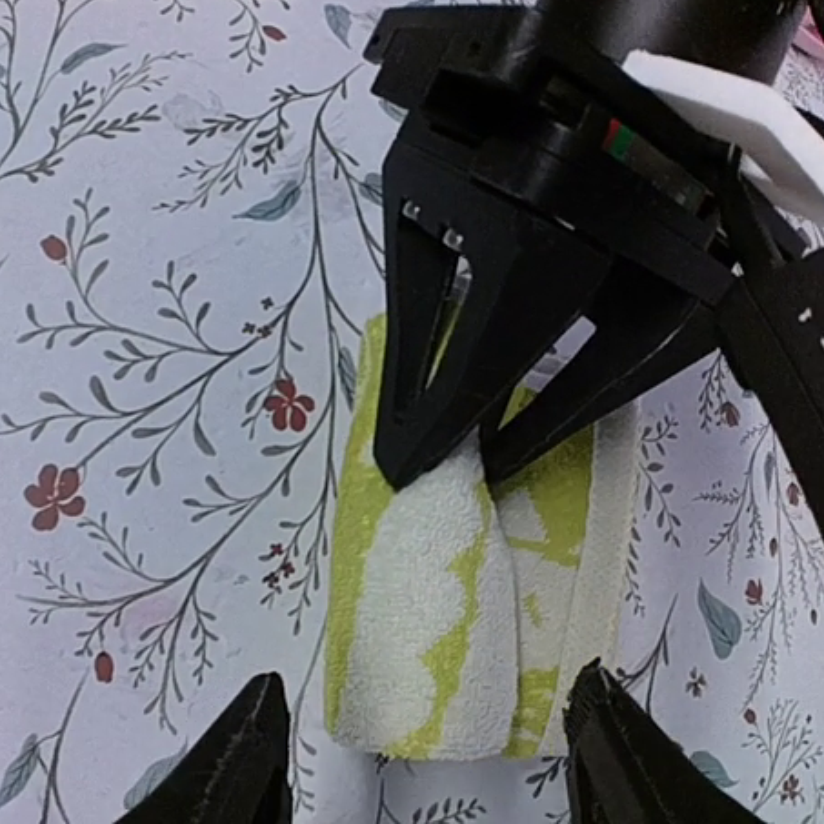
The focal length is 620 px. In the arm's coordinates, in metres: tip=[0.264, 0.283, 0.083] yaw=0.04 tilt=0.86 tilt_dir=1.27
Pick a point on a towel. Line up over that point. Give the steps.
Towel: pixel (477, 595)
Going straight down, the gripper lands at: (372, 680)
Gap right in the picture ≈ 0.024 m
Gap up in the picture ≈ 0.018 m
Picture right, in the arm's axes = (cos(yaw), sin(yaw)) = (cos(0.04), sin(0.04)) = (0.999, 0.040)
Picture up, in the arm's axes = (-sin(yaw), cos(yaw)) = (-0.040, 0.999)
Move = gap right × picture right + gap up × picture up = 0.024 × (0.999, 0.040) + 0.018 × (-0.040, 0.999) = (0.023, 0.019) m
Goal = tip + move = (0.264, 0.283) + (0.023, 0.019) = (0.287, 0.302) m
Distance to move = √(0.023² + 0.019²) = 0.030 m
Lined up before the move (within 0.02 m)? 0.030 ≥ 0.02, so no
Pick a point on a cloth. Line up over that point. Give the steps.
Cloth: pixel (0, 643)
Going straight down, the gripper lands at: (372, 680)
Gap right in the picture ≈ -0.092 m
Gap up in the picture ≈ 0.000 m
Picture right, in the arm's axes = (cos(yaw), sin(yaw)) = (cos(0.04), sin(0.04)) = (0.999, 0.040)
Picture up, in the arm's axes = (-sin(yaw), cos(yaw)) = (-0.040, 0.999)
Move = gap right × picture right + gap up × picture up = -0.092 × (0.999, 0.040) + 0.000 × (-0.040, 0.999) = (-0.092, -0.004) m
Goal = tip + move = (0.264, 0.283) + (-0.092, -0.004) = (0.172, 0.279) m
Distance to move = √((-0.092)² + (-0.004)²) = 0.092 m
Lined up before the move (within 0.02 m)? 0.092 ≥ 0.02, so no
